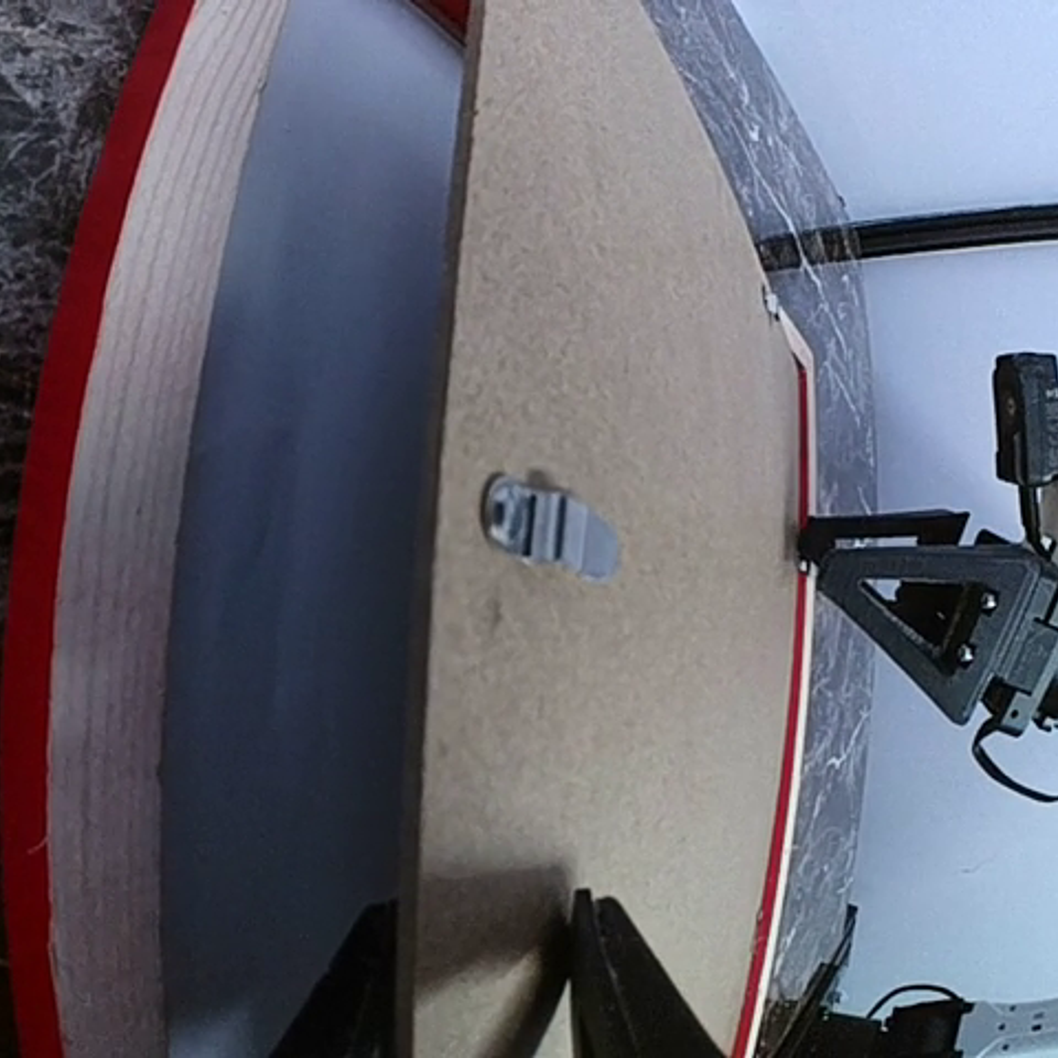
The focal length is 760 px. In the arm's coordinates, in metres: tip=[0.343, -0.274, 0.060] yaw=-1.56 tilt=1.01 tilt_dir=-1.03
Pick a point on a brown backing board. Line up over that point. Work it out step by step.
Brown backing board: pixel (598, 732)
Where the gripper would land: (492, 932)
Error right in the image ≈ 0.022 m
Error up in the image ≈ 0.025 m
Image right, in the arm's axes = (cos(yaw), sin(yaw)) = (cos(-1.56), sin(-1.56)) = (0.011, -1.000)
Image up, in the arm's axes = (-sin(yaw), cos(yaw)) = (1.000, 0.011)
Move = error right × image right + error up × image up = 0.022 × (0.011, -1.000) + 0.025 × (1.000, 0.011) = (0.025, -0.022) m
Goal = tip + move = (0.343, -0.274) + (0.025, -0.022) = (0.368, -0.296) m
Distance to move = √(0.025² + (-0.022)²) = 0.033 m
Lined up to begin with (within 0.02 m)? 0.033 ≥ 0.02, so no
